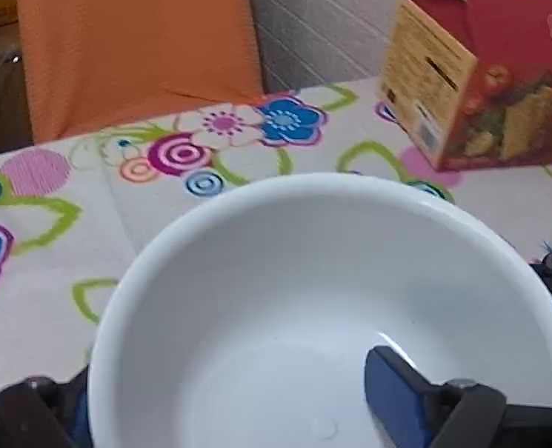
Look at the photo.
[request] Give the 3D distance separating the flowered worktop @ 109,213 and the white bowl @ 316,317. (in millimetres) Number only.
[reply] 243
[request] Give the depth of the flowered worktop @ 109,213 relative to the camera. (in millimetres) Number only.
[reply] 361
[request] If you measured straight from the point at 287,150 to the red carton @ 531,80 with a ruler, what would you get in millimetres? Number only.
[reply] 207
[request] Report the depth value at the white bowl @ 316,317. (in millimetres) Number only.
[reply] 155
[request] Does the point at 27,61 appear deeper in the image than the point at 287,150? Reply YES or NO.
[reply] YES
[request] how far apart the point at 431,318 and the point at 386,132
(in millimetres) Number only.
[reply] 349
